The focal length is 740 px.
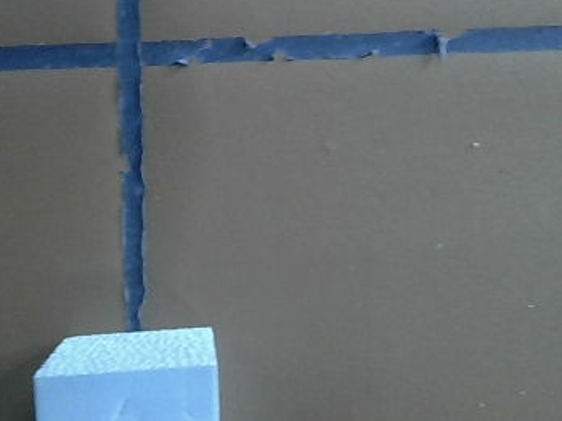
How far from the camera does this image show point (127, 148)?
294mm

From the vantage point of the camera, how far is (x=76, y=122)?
291 millimetres

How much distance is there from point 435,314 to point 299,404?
0.218 feet

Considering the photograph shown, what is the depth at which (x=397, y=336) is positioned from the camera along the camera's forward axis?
0.310 metres

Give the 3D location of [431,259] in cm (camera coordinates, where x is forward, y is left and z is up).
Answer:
(31.0, -6.1, -2.0)

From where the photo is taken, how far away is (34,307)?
293 millimetres

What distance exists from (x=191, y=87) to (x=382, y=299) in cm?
11.6

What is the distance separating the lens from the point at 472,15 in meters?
0.307

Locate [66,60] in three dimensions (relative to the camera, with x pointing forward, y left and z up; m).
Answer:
(0.289, 0.086, 0.060)

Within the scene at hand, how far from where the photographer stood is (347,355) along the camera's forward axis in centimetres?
30.8

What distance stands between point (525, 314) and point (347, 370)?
0.250 feet

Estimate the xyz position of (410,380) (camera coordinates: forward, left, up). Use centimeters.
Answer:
(31.2, -5.2, -6.9)

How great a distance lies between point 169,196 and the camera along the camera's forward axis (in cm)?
29.7

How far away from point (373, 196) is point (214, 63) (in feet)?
0.276

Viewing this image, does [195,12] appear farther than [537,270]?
No

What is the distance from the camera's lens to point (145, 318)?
0.298 m

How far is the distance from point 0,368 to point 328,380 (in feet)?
0.435

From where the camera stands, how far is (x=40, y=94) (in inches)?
11.37
